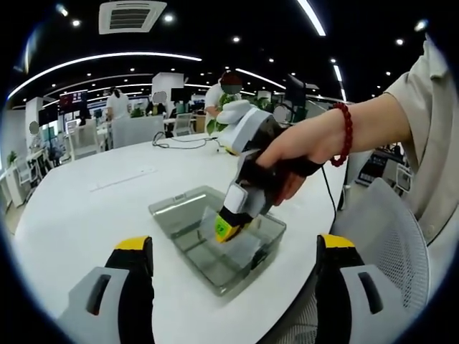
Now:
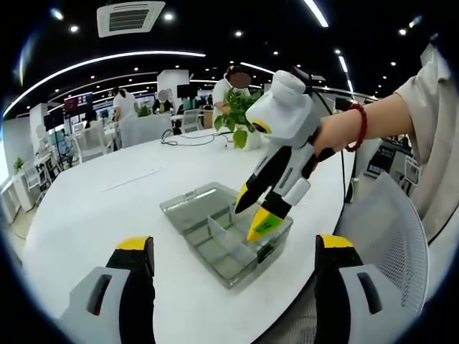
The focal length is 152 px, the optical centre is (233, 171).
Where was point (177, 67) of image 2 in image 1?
[173, 70]
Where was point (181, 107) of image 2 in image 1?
[174, 111]
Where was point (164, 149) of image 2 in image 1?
[155, 151]
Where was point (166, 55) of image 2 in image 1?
[163, 57]
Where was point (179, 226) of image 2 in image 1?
[168, 229]
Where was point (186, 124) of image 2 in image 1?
[178, 128]
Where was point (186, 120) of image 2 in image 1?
[179, 123]
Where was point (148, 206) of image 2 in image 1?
[136, 208]
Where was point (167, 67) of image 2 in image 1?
[163, 70]
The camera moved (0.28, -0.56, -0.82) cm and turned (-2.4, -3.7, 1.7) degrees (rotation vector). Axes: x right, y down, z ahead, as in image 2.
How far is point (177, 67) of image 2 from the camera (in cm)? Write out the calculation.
In image 1: (173, 70)
Lens distortion: too large to triangulate
Estimated depth ≈ 439.2 cm
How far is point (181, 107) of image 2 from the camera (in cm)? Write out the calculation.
In image 1: (174, 111)
Lens distortion: too large to triangulate
Estimated depth ≈ 394.3 cm
